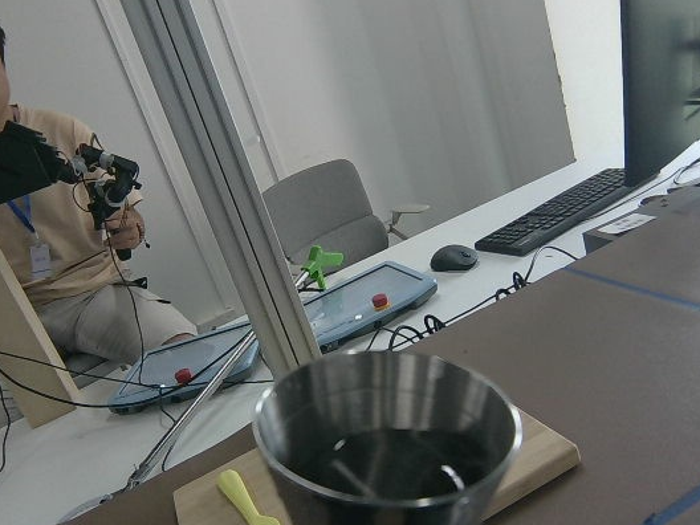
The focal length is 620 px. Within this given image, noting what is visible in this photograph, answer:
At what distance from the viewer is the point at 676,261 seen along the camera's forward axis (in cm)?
78.6

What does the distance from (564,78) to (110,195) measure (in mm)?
1768

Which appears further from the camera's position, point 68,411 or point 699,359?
point 68,411

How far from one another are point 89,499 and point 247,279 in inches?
19.25

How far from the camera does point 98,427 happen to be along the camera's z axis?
112.1 cm

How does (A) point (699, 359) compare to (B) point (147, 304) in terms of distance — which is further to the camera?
(B) point (147, 304)

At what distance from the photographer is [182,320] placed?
1491 millimetres

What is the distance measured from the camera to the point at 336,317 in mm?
1167

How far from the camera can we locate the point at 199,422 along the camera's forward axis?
101.4cm

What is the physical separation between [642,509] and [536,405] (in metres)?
0.163

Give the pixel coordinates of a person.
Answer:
(0, 228)

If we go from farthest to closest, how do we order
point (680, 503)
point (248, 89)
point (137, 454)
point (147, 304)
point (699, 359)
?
point (248, 89) > point (147, 304) > point (137, 454) > point (699, 359) > point (680, 503)

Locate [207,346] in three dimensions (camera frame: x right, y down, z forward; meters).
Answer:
(-0.290, 0.171, 1.241)

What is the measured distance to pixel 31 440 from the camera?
3.842ft

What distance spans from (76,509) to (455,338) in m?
0.609

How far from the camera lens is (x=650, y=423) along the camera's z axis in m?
0.530

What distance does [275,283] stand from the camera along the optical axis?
0.689 metres

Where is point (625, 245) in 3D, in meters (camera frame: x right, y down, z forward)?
(0.385, -0.023, 0.876)
